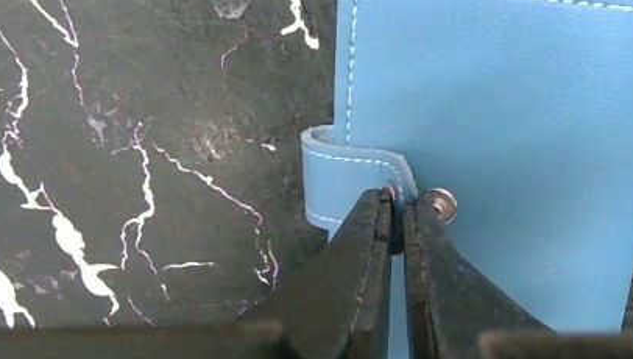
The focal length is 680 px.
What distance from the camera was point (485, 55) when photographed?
5.33 inches

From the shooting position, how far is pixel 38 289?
0.747 ft

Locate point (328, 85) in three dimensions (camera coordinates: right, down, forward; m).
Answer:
(0.004, -0.025, 0.174)

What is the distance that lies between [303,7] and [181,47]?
0.035 m

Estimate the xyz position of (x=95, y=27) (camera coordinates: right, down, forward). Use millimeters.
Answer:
(-57, -41, 185)

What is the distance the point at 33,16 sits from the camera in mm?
188

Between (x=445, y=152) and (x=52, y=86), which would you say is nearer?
(x=445, y=152)

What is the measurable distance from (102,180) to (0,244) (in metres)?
0.045

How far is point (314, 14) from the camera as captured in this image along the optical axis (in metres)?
0.168

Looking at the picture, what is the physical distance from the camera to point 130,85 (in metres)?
0.189

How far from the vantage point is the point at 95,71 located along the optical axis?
0.190 metres

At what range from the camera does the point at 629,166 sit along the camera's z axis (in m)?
0.137

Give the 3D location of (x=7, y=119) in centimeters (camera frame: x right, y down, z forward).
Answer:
(-8.7, -1.8, 20.4)

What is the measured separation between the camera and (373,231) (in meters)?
0.118

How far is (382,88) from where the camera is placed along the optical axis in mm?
146

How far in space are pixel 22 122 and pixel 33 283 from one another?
5.4cm

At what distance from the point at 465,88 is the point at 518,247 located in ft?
0.126

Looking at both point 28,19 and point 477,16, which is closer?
point 477,16

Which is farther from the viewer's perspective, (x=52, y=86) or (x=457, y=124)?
(x=52, y=86)

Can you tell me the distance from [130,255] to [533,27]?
13.9 cm
